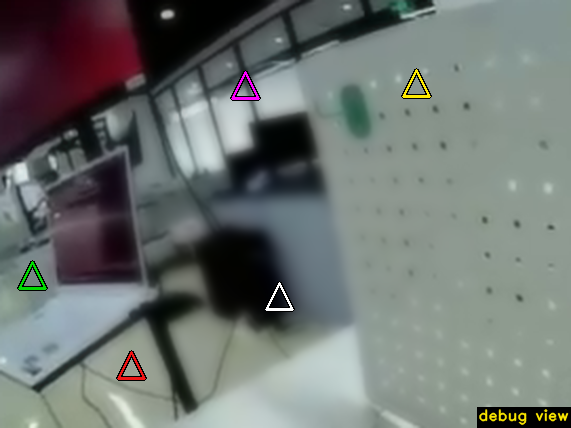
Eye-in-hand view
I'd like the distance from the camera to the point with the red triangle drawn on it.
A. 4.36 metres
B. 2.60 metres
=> B
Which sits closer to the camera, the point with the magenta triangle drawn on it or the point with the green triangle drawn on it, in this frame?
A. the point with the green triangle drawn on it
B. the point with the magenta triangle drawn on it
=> A
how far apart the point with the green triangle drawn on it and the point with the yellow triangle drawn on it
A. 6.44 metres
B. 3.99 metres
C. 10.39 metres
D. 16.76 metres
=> B
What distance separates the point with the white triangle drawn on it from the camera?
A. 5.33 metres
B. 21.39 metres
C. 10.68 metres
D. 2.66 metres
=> D
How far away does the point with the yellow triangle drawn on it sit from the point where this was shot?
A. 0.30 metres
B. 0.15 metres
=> A
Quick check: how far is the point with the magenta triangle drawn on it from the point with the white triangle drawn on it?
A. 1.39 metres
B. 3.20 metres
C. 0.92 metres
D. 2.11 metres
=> B
